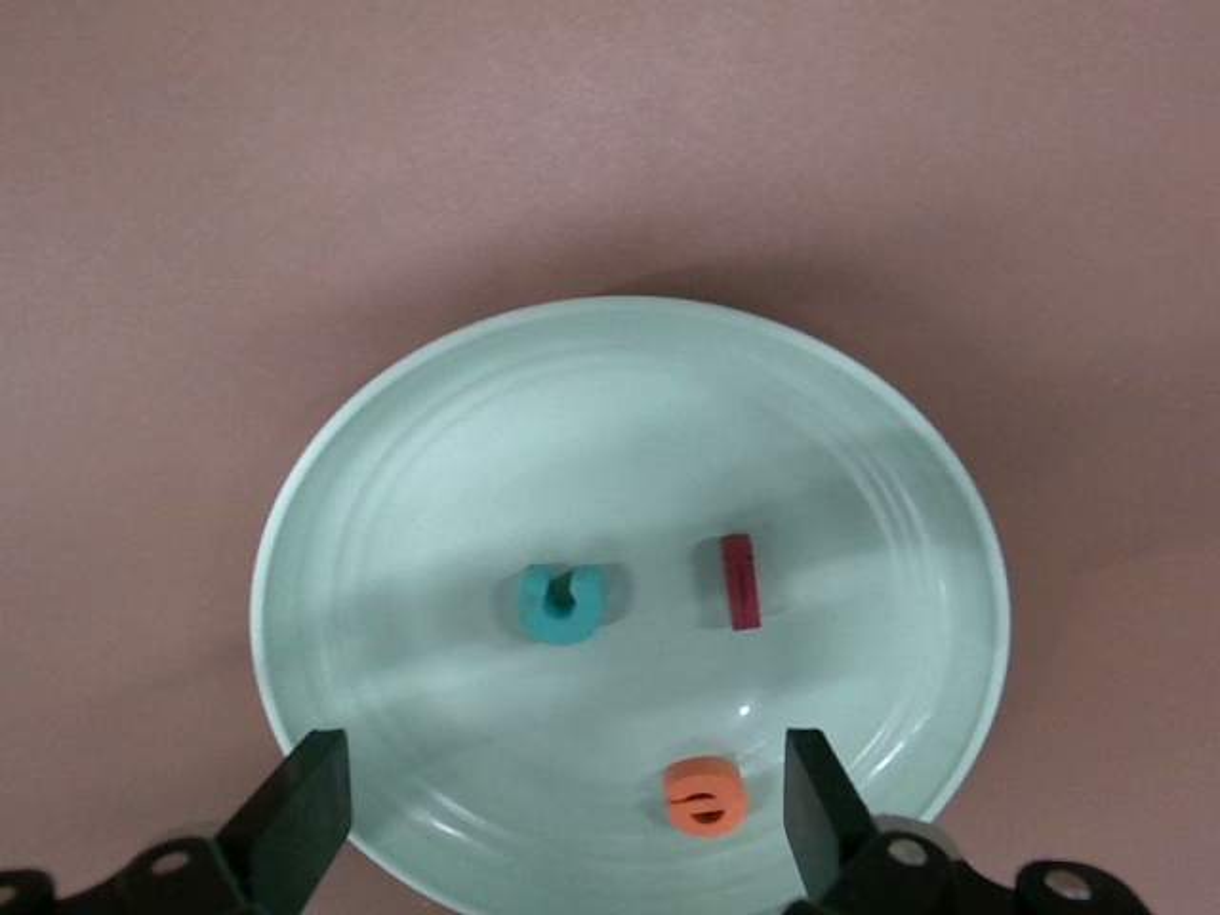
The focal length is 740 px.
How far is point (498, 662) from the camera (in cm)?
21.4
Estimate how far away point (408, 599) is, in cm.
20.7
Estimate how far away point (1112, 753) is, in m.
0.23
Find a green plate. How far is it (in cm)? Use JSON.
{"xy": [410, 479], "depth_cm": 19.2}
